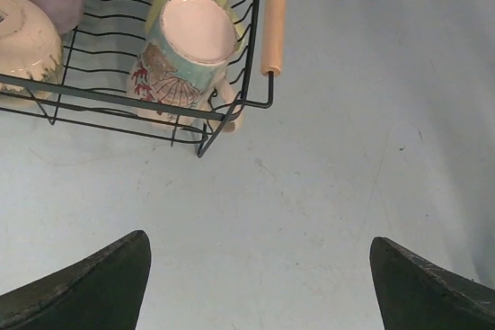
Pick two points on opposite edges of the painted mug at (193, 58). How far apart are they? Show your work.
Actual size ≈ 7.6 cm
Endpoints: (148, 37), (224, 73)
Apparent size = sqrt((224 - 148)^2 + (73 - 37)^2) = 84 px
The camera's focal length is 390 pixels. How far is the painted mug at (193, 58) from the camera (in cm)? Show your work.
Distance = focal length * actual size / apparent size = 390 * 7.6 / 84 = 35.3 cm
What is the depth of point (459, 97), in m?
0.66
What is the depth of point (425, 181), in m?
0.60
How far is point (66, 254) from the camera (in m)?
0.43
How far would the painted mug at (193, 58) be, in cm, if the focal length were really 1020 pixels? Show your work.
Distance = focal length * actual size / apparent size = 1020 * 7.6 / 84 = 92.3 cm
